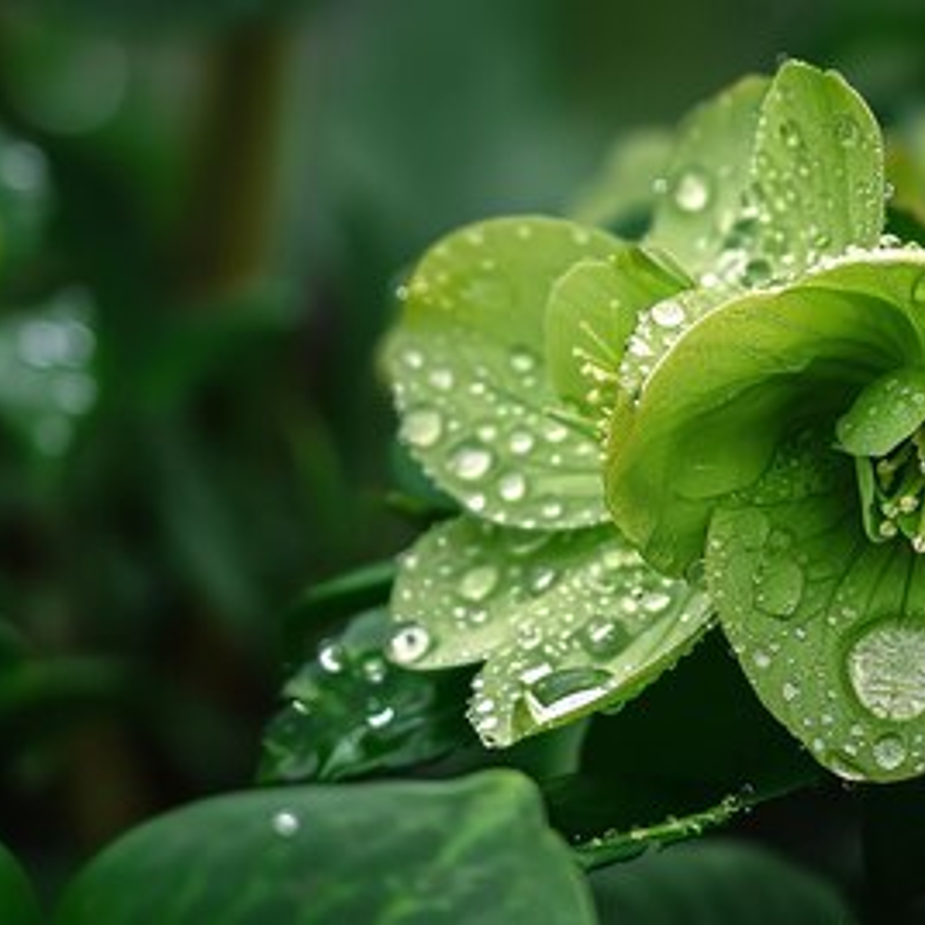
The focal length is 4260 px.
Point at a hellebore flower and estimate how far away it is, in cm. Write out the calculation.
Position in the image: (557, 395)
Opposite edges: (446, 664), (792, 63)
Apparent size = sqrt((792 - 446)^2 + (664 - 63)^2) = 693 px
Actual size: about 6.1 cm
Distance from the camera = focal length * actual size / apparent size = 4260 * 6.1 / 693 = 37.5 cm
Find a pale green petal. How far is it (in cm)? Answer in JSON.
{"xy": [885, 616], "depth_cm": 34.7}
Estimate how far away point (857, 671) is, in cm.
34.3
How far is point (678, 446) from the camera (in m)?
0.344
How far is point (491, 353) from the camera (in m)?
0.386
